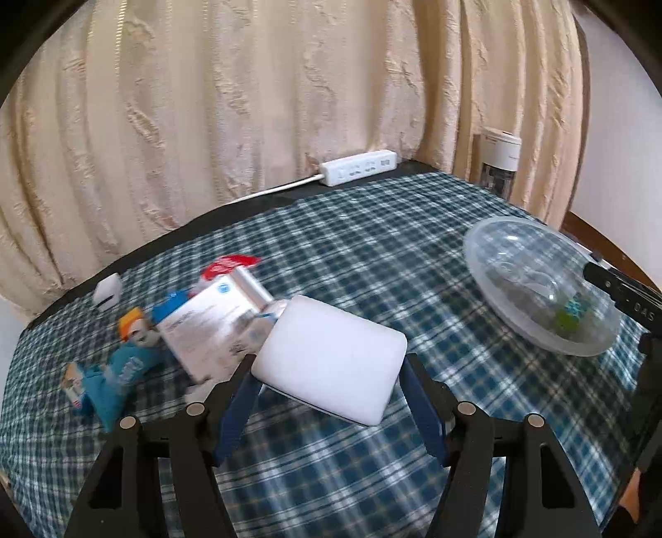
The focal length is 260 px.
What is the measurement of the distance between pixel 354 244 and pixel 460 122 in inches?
19.74

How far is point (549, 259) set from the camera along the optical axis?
10.46 inches

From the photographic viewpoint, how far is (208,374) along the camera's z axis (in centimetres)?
18.0

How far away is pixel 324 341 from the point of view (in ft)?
0.353

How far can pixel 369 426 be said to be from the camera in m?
0.095

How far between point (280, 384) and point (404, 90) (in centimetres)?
61.4

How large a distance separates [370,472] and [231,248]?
32.5 cm

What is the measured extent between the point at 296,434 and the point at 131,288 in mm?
345

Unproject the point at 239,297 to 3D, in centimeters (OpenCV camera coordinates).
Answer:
(-8.5, 0.7, 22.2)

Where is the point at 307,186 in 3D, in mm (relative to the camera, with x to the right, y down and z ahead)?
(-50, -206, 478)

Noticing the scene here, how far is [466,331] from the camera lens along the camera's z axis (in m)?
0.209

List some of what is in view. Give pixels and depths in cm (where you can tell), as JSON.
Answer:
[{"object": "red-and-white packet", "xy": [230, 265]}, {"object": "white carton", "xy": [215, 327], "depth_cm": 20.1}, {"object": "orange cap", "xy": [129, 323]}, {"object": "small white cube", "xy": [108, 292]}, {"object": "flat white rounded box", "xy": [331, 358], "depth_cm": 10.4}]

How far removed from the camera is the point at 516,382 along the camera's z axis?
0.164 m

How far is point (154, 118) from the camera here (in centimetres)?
26.6

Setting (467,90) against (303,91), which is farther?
(467,90)

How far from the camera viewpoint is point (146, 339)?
187mm

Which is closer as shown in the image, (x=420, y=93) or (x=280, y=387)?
(x=280, y=387)

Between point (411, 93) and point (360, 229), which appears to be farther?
point (411, 93)
